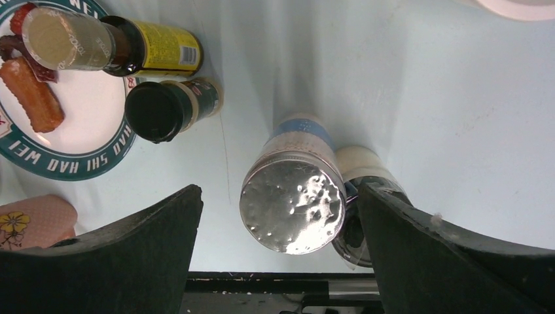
Q: With x increasing rightward, is the step dx from the green-rimmed plate seen at (70,154) to the image centre positive?
a) no
b) yes
A: b
Q: Which side of the frame, left or right, holds the green-rimmed plate seen at (70,154)?
a) right
b) left
A: b
